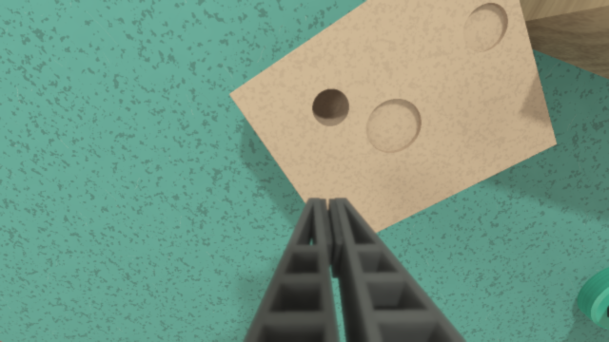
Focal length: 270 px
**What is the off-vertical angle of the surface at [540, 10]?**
0 degrees.

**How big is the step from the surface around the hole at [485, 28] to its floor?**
0.3 centimeters.

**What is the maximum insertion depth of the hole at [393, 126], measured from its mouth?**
0.4 centimeters.

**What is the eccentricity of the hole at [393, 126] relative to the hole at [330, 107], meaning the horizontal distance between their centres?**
4.3 centimeters.

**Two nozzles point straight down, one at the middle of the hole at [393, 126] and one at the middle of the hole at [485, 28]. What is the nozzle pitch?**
7.3 centimeters.

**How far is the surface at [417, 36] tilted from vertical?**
90 degrees.

